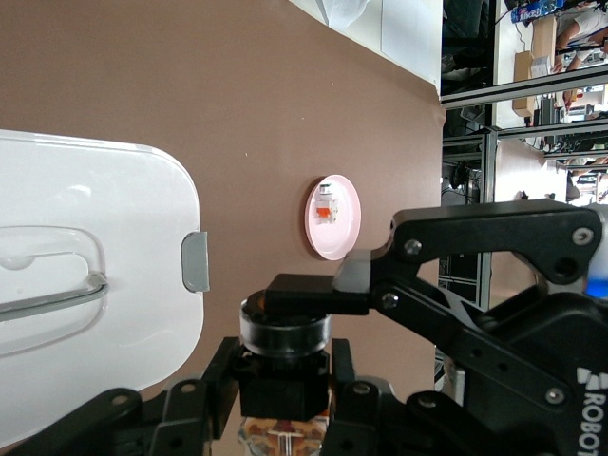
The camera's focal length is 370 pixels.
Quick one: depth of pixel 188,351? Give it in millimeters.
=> 389 millimeters.
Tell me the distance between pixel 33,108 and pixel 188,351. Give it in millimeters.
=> 315 millimeters.
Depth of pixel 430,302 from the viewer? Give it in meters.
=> 0.134 meters.
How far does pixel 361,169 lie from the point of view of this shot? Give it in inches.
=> 35.2 inches.
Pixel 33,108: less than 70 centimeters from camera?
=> Yes.
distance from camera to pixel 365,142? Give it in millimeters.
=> 898 millimeters.
